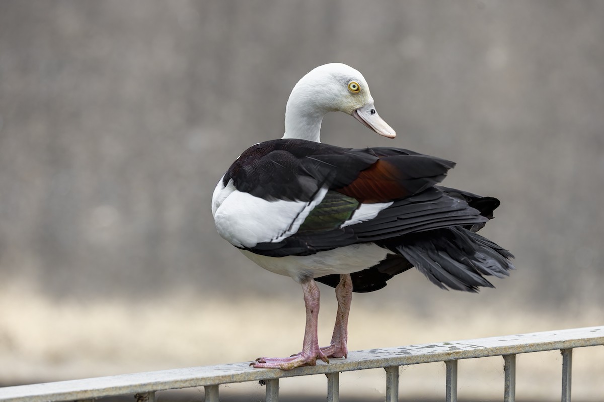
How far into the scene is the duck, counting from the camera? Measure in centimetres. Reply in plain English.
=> Roughly 113.5cm.
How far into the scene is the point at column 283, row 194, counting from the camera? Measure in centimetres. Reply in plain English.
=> Roughly 116.5cm.
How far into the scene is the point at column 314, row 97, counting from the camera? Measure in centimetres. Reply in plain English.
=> Roughly 124.9cm.
